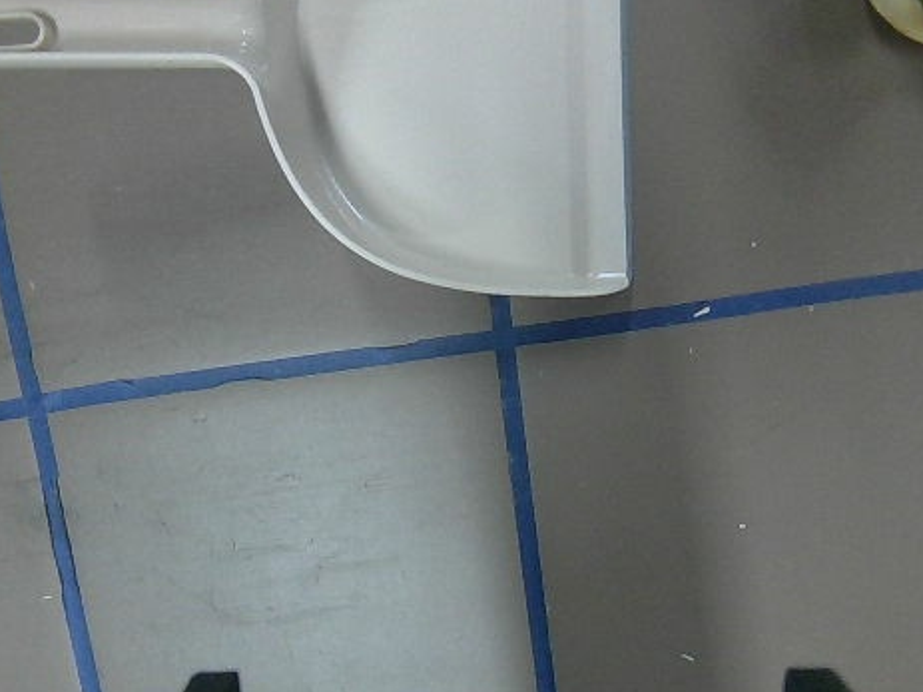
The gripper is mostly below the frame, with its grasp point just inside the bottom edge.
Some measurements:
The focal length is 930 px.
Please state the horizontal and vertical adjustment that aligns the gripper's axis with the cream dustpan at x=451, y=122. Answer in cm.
Move 1.7 cm left and 13.5 cm up.
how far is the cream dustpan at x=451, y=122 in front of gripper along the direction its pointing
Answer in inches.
12.4 in in the pointing direction.
